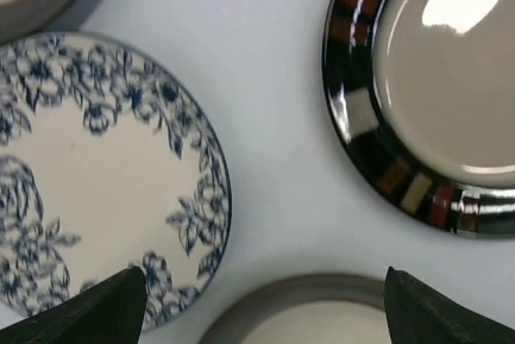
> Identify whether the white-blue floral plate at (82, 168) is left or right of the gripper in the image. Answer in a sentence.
For alignment with the white-blue floral plate at (82, 168), the direction of travel is left.
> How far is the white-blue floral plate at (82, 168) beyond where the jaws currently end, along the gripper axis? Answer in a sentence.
Along where the gripper points, the separation between its tips and the white-blue floral plate at (82, 168) is 6.5 inches.
